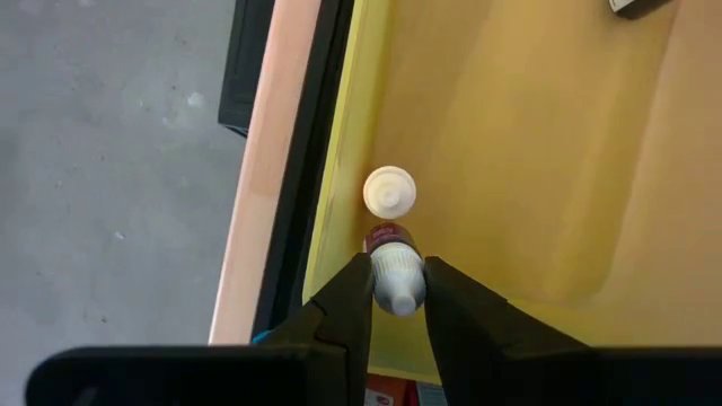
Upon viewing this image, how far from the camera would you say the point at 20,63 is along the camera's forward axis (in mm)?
990

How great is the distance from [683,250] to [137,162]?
3.770 ft

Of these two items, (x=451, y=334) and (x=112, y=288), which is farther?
(x=112, y=288)

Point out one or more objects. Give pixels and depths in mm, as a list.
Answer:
- tiny bottle (394,276): 99 mm

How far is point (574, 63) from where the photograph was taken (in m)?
0.142

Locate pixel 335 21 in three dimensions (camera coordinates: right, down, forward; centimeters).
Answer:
(-1.1, -7.0, 13.8)

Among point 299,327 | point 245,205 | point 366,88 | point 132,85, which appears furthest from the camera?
point 132,85

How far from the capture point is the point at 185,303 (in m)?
1.043

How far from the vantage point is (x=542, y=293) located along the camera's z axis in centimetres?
15.4

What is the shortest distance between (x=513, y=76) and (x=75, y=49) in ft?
4.061

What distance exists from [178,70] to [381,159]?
1014mm

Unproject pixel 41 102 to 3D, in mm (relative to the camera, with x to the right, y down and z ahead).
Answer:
(-893, -291, 998)

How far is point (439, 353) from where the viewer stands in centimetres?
8.9

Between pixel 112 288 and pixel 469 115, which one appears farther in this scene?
pixel 112 288

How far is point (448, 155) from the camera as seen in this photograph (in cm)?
15.0

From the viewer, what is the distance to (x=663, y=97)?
0.465ft

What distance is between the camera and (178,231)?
101.8cm

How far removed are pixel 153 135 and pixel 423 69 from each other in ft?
3.417
